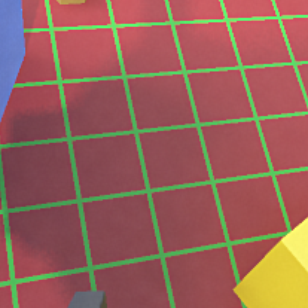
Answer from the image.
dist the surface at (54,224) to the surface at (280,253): 6.5 cm
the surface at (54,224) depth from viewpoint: 17.1 cm
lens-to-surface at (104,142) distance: 18.3 cm
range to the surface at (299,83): 20.2 cm
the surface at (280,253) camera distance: 13.4 cm
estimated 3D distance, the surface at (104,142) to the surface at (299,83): 6.8 cm
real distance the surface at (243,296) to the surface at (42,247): 5.4 cm
